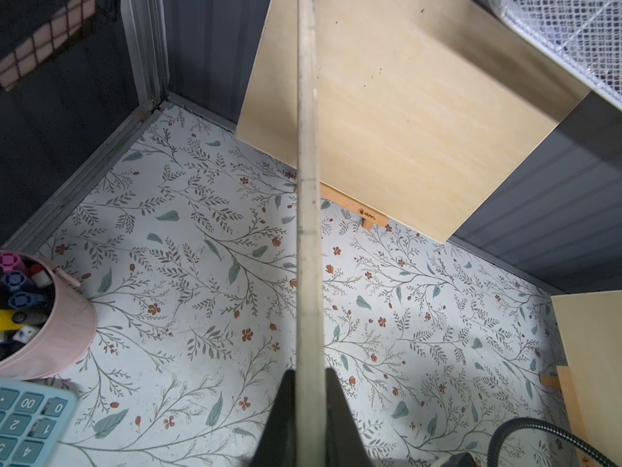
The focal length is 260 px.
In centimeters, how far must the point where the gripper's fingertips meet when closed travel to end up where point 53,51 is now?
23.0

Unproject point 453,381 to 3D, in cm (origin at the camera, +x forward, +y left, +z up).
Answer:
(46.5, -25.1, -24.4)

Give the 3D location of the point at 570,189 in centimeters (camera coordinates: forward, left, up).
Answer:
(49.6, -48.7, 7.7)

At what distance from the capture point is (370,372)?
0.418m

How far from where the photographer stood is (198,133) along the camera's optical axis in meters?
0.495

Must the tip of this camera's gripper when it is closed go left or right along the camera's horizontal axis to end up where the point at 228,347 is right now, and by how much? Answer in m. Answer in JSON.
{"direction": "left", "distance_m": 0.113}

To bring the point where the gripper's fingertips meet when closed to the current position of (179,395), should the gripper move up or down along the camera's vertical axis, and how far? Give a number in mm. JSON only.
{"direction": "down", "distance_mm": 135}

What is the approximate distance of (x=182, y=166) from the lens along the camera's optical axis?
453 millimetres

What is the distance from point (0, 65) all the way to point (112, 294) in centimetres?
27.5

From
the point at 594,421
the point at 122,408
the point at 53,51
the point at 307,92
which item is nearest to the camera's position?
the point at 307,92

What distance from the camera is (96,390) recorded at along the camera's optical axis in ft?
0.961

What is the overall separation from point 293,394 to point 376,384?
0.392m

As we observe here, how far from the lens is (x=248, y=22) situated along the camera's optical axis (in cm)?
41.3

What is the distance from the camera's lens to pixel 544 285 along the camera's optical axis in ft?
2.247

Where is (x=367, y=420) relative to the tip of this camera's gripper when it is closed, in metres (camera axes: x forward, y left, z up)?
(0.289, -0.084, -0.205)

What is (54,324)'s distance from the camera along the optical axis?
22.5 centimetres

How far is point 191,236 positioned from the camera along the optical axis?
0.407 metres

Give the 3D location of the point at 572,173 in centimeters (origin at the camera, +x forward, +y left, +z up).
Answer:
(47.1, -46.6, 10.0)

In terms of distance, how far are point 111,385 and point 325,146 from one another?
42.4 centimetres

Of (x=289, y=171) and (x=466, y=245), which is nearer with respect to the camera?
(x=289, y=171)

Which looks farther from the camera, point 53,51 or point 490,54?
point 490,54

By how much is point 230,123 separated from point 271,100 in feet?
0.537

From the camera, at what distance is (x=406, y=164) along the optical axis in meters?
0.454

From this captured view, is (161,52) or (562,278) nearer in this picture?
(161,52)

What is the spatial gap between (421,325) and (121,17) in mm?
696

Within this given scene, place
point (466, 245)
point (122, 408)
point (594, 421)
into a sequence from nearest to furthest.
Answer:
point (122, 408), point (594, 421), point (466, 245)

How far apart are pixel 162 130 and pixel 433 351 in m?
0.616
